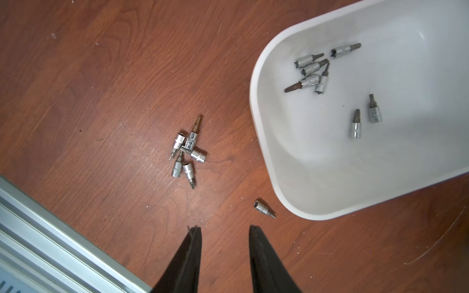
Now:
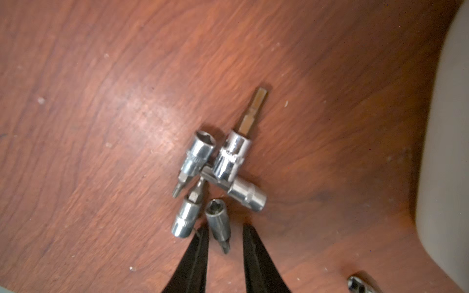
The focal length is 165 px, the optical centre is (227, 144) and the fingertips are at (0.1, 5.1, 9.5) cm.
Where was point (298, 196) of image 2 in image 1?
[221, 158]
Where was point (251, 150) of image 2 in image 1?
[199, 138]
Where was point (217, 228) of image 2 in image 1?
[188, 173]
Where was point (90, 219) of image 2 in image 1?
[131, 177]
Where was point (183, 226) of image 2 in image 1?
[176, 172]
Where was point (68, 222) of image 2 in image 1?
[120, 179]
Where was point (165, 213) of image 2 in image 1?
[166, 169]
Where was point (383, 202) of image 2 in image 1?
[256, 159]
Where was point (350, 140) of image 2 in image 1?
[235, 133]
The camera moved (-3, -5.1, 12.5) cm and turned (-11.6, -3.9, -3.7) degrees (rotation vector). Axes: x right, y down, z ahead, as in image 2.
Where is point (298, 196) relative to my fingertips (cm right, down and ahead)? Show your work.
Same point in image 1: (221, 158)
Lens distortion: small
Without the rotation = (221, 158) rotated by (11.6, 3.9, 3.7) degrees = (232, 124)
Parallax in y = 124 - 196 = -72 px
Pixels from centre = 124 - 144 = -20 px
Depth = (focal length × move down - pixels from centre × move ahead) / parallax = (165 × (-5.1) - (-20) × 12.5) / (-72) = (-841.5 - (-250)) / (-72) = -591.5 / (-72) = 8.2 cm
Right of the camera ≈ 3.6 cm
Down from the camera ≈ 2.4 cm
From the fingertips = (right, down, depth) - fingertips = (3.6, 2.4, 8.2) - (0.1, 5.1, 9.5) = (3.5, -2.7, -1.3) cm
Between the fingers? no
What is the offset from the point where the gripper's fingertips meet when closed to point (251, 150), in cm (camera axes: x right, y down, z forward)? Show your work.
Same point in image 1: (199, 138)
Lens distortion: small
Without the rotation = (199, 138) rotated by (11.6, 3.9, 3.7) degrees = (211, 103)
Parallax in y = 103 - 150 = -47 px
Pixels from centre = 103 - 144 = -41 px
Depth = (focal length × move down - pixels from centre × move ahead) / parallax = (165 × (-5.1) - (-41) × 12.5) / (-47) = (-841.5 - (-512.5)) / (-47) = -329 / (-47) = 7.0 cm
Right of the camera = (x - centre x) × depth / focal length = (251 - 227) × 7.0 / 165 = 1.0 cm
Down from the camera = (y - centre y) × depth / focal length = (150 - 144) × 7.0 / 165 = 0.3 cm
From the fingertips = (right, down, depth) - fingertips = (1.0, 0.3, 7.0) - (0.1, 5.1, 9.5) = (0.9, -4.8, -2.5) cm
Between the fingers? no
